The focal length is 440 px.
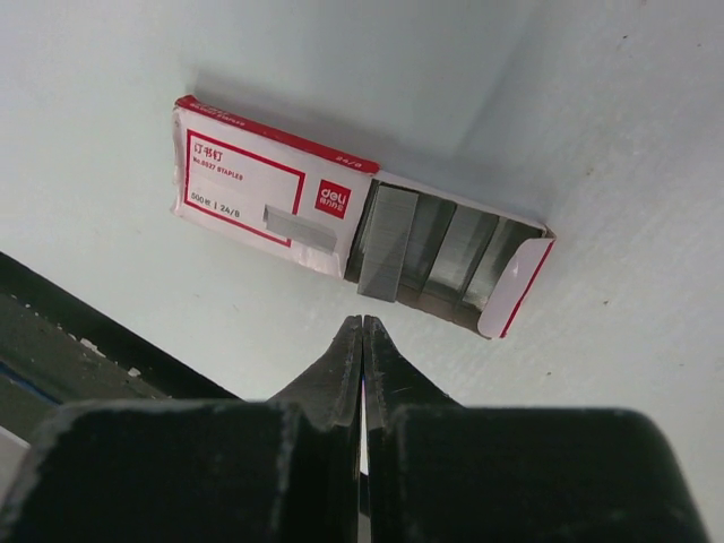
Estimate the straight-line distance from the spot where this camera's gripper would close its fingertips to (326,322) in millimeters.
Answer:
28

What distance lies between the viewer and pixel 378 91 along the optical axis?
127 millimetres

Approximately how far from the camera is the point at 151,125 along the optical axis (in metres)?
0.155

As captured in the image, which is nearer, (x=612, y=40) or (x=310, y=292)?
(x=612, y=40)

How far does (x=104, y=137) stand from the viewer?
163mm

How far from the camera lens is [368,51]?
123 millimetres

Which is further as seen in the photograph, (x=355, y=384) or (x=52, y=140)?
(x=52, y=140)

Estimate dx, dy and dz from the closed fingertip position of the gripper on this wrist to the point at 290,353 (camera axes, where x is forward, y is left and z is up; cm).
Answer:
(3.7, 3.1, -1.7)

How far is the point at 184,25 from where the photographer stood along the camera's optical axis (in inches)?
5.30

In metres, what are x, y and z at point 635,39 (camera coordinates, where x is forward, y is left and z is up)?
(0.104, -0.064, 0.056)

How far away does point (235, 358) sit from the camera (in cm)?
19.8

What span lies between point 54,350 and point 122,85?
0.513 feet

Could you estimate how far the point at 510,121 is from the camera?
0.394ft

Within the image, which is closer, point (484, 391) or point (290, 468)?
point (290, 468)

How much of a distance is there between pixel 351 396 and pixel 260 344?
0.382ft

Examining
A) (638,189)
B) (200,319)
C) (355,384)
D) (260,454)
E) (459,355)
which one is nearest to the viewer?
(260,454)

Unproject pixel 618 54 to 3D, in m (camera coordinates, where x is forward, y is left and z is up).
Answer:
(0.106, -0.061, 0.053)

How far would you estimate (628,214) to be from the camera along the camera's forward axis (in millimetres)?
122

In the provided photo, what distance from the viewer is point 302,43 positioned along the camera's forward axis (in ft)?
0.416

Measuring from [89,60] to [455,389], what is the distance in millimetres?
175

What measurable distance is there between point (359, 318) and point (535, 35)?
3.51 inches

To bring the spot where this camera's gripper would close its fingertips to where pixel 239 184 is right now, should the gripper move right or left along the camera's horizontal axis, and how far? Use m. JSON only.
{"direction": "left", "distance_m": 0.040}

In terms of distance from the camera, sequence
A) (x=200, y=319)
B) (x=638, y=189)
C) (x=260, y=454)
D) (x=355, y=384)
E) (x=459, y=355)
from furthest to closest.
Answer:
(x=200, y=319) > (x=459, y=355) > (x=638, y=189) > (x=355, y=384) > (x=260, y=454)

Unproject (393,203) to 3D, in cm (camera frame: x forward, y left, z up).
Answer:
(13.3, -0.8, 2.1)

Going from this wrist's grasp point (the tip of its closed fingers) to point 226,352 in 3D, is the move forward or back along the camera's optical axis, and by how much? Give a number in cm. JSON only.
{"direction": "forward", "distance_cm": 4.9}

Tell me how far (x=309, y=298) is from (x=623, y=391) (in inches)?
4.52

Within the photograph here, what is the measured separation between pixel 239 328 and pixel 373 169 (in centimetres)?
9.6
